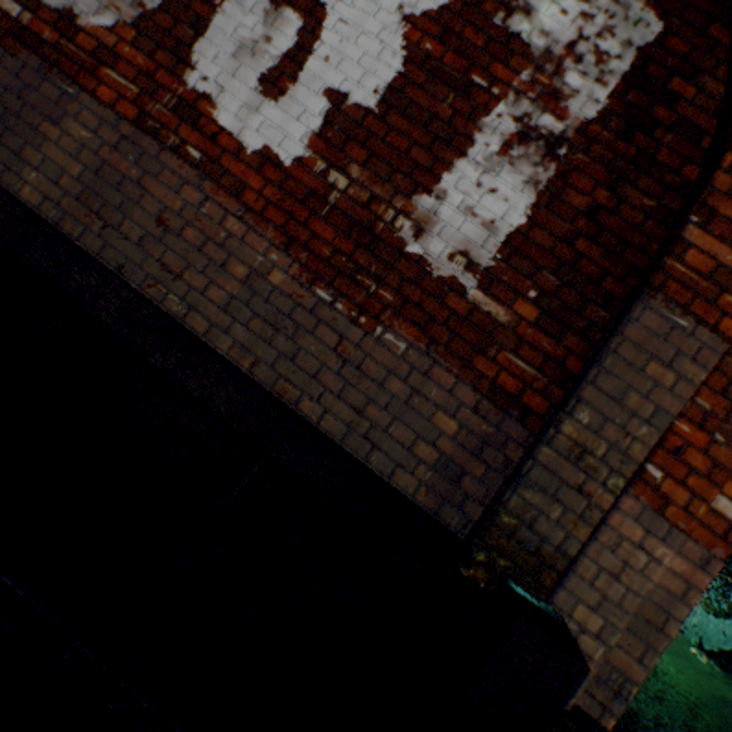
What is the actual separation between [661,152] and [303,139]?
6.38 feet

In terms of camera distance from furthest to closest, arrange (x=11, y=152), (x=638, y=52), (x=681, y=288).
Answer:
(x=11, y=152), (x=638, y=52), (x=681, y=288)

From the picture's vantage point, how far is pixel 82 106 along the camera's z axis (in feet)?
10.8

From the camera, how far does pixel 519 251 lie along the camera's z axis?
3102 millimetres

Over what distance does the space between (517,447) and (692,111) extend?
2020 mm

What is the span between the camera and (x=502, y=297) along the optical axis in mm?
3119

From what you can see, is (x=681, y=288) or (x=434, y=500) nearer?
(x=681, y=288)

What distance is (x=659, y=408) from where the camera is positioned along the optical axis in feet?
9.43

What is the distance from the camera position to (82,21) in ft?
10.8

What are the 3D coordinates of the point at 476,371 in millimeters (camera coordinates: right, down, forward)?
(586, 15, 3144)

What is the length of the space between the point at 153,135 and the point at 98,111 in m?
0.38

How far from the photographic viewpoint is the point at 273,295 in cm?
323

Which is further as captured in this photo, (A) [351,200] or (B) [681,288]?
(A) [351,200]

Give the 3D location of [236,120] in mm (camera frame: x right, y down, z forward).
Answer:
(-738, -1407, 3224)

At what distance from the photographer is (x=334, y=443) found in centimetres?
318

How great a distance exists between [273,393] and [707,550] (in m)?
2.36

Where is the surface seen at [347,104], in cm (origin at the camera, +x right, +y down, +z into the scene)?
(-10, -148, 316)

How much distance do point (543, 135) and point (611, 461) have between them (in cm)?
172

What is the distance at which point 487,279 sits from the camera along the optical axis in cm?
312

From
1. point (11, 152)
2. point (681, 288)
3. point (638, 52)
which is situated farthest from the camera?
point (11, 152)

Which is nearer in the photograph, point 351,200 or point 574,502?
point 574,502

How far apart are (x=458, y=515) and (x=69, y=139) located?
304 centimetres

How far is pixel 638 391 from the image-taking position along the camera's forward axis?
2.88 metres
